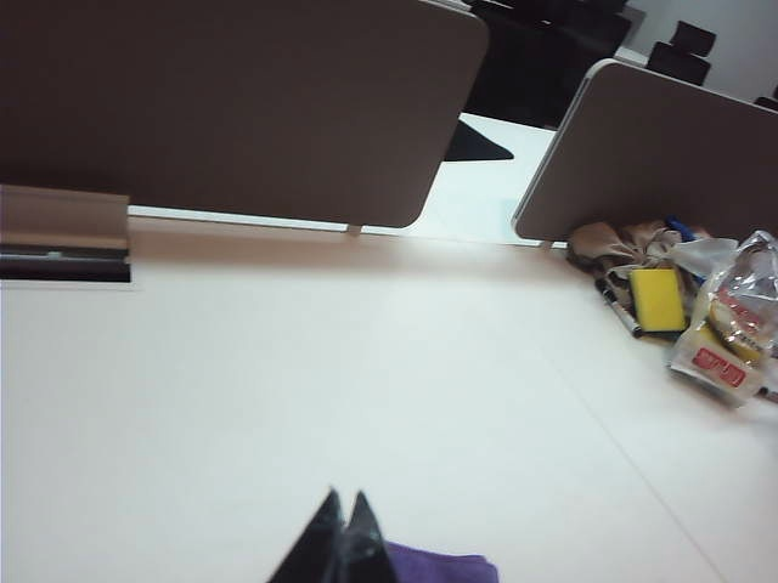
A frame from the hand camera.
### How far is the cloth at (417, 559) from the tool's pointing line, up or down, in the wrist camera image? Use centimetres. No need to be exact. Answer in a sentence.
The TCP, moving up or down in the tool frame to center on the cloth at (417, 559), needs to go 33 cm down.

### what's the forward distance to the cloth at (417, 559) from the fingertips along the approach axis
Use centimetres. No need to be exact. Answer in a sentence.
Counting only the direction the gripper points, the cloth at (417, 559) is ahead of the jaw tips by 22 cm.

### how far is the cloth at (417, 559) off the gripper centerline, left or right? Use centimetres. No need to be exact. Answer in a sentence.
The left/right displacement of the cloth at (417, 559) relative to the tool tip is 2 cm right.

